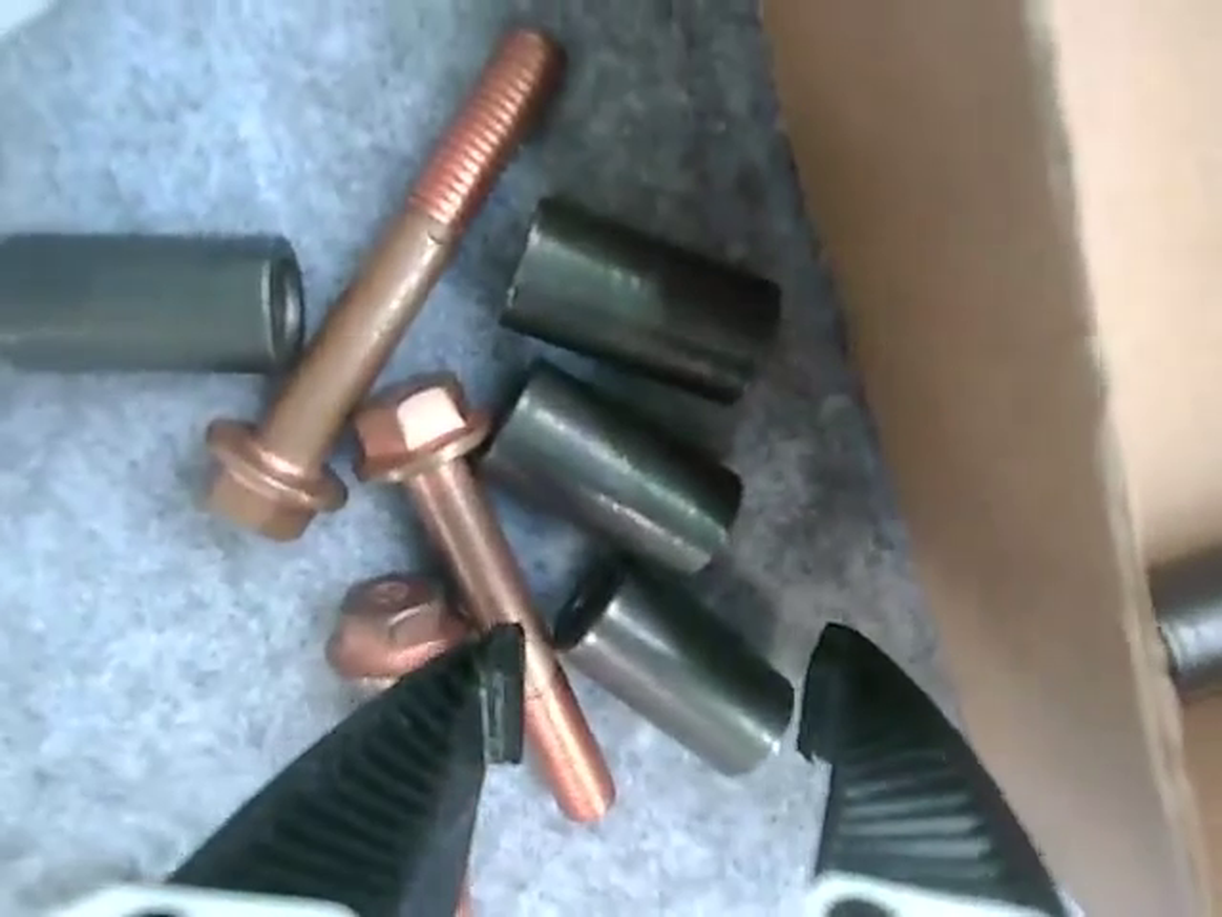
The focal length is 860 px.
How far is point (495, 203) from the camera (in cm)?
12.2
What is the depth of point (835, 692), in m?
0.109
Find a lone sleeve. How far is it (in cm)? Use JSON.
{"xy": [155, 298], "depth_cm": 11.0}
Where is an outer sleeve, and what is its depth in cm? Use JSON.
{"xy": [640, 295], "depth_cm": 11.6}
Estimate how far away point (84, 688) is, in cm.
13.7
